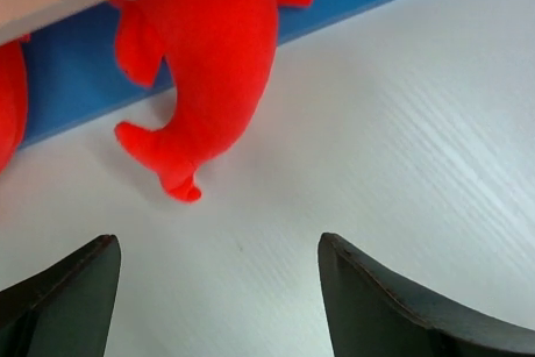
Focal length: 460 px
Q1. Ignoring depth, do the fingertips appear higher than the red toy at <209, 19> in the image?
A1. no

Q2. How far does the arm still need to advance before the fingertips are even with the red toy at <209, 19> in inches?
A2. around 5.1in

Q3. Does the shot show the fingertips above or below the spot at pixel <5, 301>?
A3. above

